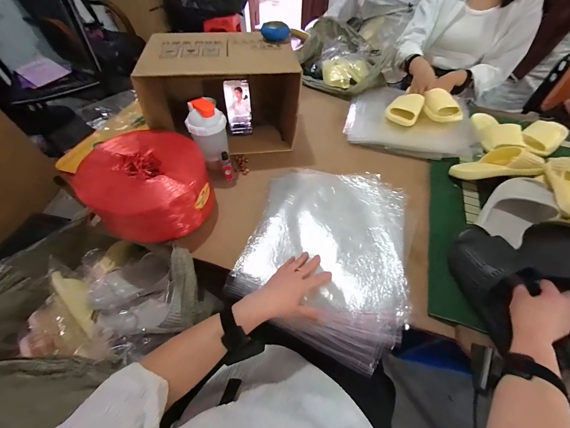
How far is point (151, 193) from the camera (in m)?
0.527
